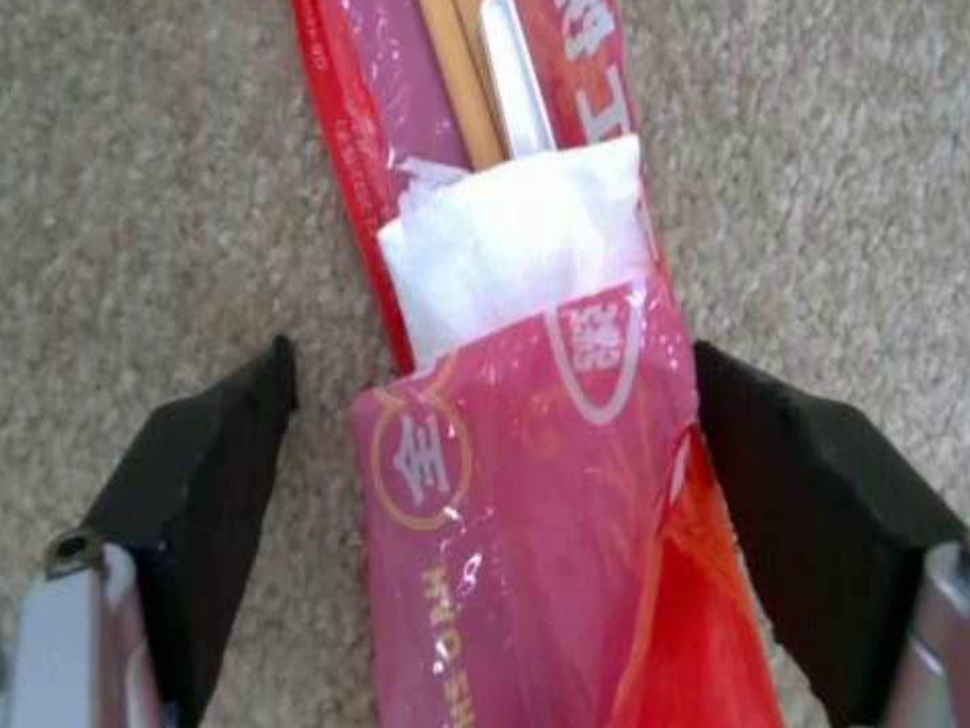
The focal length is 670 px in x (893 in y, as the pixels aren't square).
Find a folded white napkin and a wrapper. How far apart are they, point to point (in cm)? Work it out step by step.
Folded white napkin: at (512, 246), depth ≈ 11.5 cm
Wrapper: at (545, 445), depth ≈ 10.7 cm
Offset across the image ≈ 2.6 cm
Depth offset = 11.5 − 10.7 = 0.8 cm
Straight-line distance = √(offset across the image² + depth offset²) = √(2.6² + 0.8²) = 2.7 cm
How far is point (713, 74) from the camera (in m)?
0.154
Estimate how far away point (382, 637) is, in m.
0.121
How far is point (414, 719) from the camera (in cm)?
11.8
